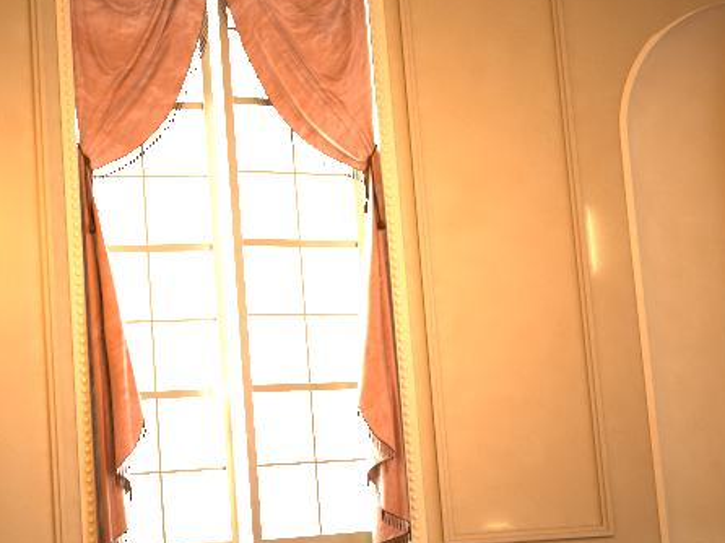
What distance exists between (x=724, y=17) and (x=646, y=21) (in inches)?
13.5

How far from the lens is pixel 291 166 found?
6.27 metres

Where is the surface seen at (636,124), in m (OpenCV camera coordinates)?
(1.18, -0.64, 6.36)

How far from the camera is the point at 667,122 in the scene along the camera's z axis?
6506 mm

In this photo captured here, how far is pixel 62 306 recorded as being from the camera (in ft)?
18.4

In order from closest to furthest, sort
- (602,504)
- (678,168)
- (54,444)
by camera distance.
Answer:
(54,444) → (602,504) → (678,168)

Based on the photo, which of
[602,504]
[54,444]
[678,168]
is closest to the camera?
[54,444]

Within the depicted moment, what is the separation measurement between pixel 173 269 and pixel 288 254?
1.65 feet

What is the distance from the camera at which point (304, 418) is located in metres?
6.10

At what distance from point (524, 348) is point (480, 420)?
35 centimetres

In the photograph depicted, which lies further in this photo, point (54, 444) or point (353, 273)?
point (353, 273)

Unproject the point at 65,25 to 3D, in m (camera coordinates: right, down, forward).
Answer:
(-1.21, -1.00, 5.82)

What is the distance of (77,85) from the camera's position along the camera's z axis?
580 centimetres

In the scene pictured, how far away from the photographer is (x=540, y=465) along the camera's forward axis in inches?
238

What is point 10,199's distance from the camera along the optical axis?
5556 mm

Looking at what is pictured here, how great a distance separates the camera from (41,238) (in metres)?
5.59

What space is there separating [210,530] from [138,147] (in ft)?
5.30

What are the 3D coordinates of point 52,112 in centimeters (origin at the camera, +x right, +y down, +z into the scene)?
(-124, -64, 572)

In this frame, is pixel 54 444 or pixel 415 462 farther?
pixel 415 462

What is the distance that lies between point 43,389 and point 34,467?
0.30 metres

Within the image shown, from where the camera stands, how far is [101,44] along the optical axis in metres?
5.87

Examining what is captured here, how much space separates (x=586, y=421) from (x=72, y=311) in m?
2.17
